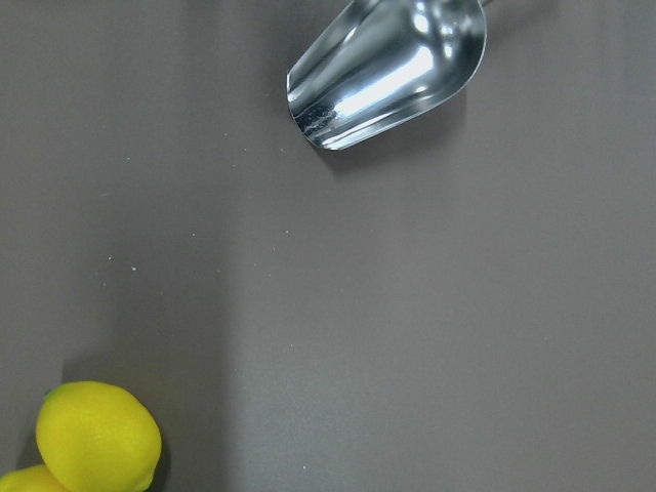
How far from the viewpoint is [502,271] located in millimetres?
369

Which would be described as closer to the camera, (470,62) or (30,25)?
(470,62)

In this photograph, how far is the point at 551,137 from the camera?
371 millimetres

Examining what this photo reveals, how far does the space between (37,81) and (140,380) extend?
9.38 inches

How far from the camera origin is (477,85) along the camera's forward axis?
14.49 inches

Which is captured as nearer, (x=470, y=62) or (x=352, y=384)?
(x=470, y=62)

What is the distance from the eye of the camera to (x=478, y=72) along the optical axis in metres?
0.368

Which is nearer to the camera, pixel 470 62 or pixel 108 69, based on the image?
pixel 470 62

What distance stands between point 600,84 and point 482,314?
0.204 meters

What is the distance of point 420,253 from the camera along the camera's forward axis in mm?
366

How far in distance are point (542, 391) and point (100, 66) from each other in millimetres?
421

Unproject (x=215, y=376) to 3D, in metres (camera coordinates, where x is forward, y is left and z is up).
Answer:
(0.360, 0.086, -0.101)

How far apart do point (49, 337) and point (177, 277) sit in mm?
105

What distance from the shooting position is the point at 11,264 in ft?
1.160

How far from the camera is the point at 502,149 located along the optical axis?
36.9 cm

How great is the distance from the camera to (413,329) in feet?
1.202

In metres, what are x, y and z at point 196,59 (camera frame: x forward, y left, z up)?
(0.359, 0.101, 0.140)

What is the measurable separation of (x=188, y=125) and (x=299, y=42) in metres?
0.106

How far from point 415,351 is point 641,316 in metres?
0.182

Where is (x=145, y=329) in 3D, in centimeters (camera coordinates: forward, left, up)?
(35.8, 13.9, -6.4)

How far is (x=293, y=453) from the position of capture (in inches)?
14.29
